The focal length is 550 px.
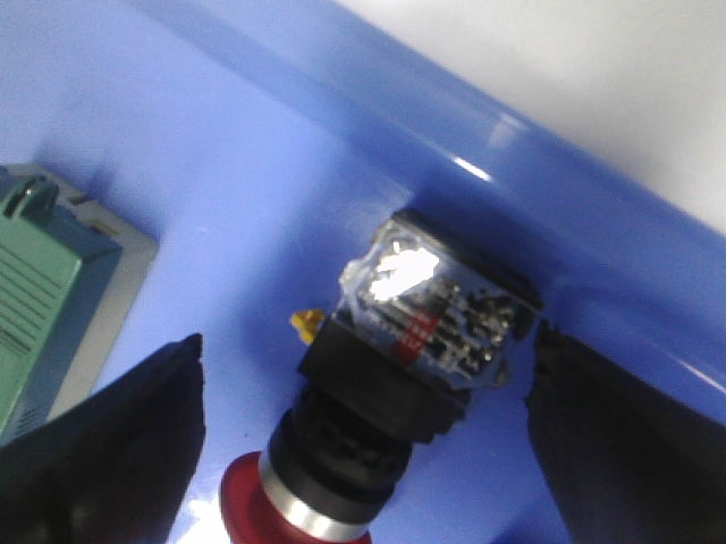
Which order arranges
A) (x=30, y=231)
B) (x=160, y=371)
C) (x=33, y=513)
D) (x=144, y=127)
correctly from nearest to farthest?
(x=33, y=513) → (x=160, y=371) → (x=30, y=231) → (x=144, y=127)

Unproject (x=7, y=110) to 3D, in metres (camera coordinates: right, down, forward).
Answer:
(-0.101, -0.039, 0.159)

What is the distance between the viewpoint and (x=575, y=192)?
3.92 inches

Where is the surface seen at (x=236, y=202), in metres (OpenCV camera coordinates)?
(-0.033, -0.012, 0.145)

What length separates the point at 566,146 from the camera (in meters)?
0.098

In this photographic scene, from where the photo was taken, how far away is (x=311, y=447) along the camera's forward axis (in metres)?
0.115

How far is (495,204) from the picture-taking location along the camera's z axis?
0.109 metres

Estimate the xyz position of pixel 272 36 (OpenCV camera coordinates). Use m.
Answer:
(-0.018, -0.042, 0.111)

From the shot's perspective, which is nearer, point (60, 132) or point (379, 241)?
point (379, 241)

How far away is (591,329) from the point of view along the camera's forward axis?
129mm

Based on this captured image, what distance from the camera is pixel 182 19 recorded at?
0.134m

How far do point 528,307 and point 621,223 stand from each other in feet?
0.073

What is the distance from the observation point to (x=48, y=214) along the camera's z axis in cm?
13.2

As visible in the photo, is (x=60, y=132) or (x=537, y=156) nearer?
(x=537, y=156)

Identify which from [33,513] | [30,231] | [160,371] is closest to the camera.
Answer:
[33,513]

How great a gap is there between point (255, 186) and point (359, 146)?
0.030m

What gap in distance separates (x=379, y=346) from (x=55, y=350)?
0.083 metres

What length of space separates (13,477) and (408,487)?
103mm

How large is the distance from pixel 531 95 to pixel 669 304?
0.180 ft

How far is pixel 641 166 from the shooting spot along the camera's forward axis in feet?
0.408

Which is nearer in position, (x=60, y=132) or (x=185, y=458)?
(x=185, y=458)

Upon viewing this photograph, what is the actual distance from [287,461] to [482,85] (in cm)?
9.4

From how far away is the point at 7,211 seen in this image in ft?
0.423
